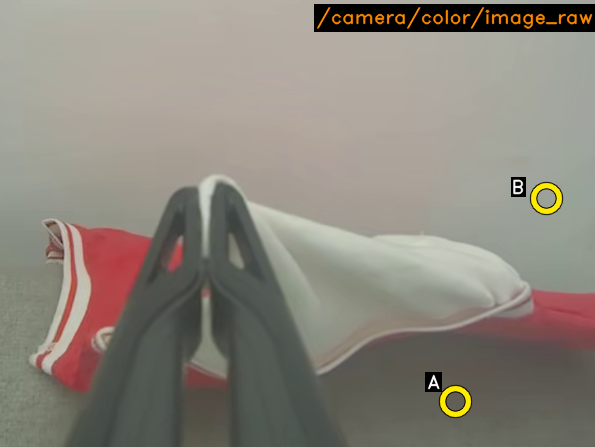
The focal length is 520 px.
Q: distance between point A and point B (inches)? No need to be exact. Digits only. 17
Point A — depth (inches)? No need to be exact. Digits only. 12
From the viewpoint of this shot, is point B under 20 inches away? No.
